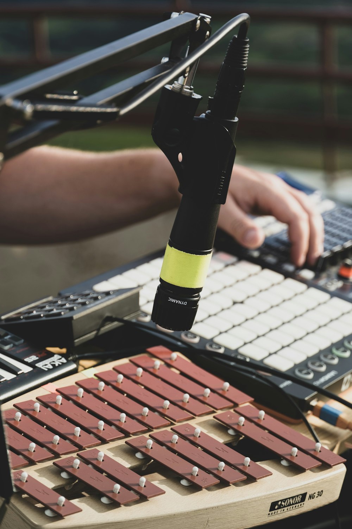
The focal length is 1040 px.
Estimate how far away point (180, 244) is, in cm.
78.3
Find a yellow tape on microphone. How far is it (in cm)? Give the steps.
Position in the image: (184, 268)
Endpoints: (162, 264), (207, 272)
Span in pixels = sqrt((207 - 162)**2 + (272 - 264)**2) = 46 px
Physical span ~ 3.4 cm
Distance = focal length * physical span / span in pixels = 1040 * 3.4 / 46 = 76.9 cm
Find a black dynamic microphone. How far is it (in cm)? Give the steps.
Position in the image: (198, 182)
Endpoints: (173, 328), (240, 30)
Span in pixels = sqrt((240 - 173)**2 + (328 - 30)**2) = 305 px
Physical span ~ 22.6 cm
Distance = focal length * physical span / span in pixels = 1040 * 22.6 / 305 = 77.1 cm
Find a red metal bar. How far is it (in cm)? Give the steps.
Position in the image: (267, 441)
Endpoints: (218, 413), (319, 465)
Span in pixels = sqrt((319 - 218)**2 + (465 - 413)**2) = 114 px
Physical span ~ 9.4 cm
Distance = focal length * physical span / span in pixels = 1040 * 9.4 / 114 = 85.8 cm
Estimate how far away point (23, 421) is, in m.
0.84
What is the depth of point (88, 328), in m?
0.96
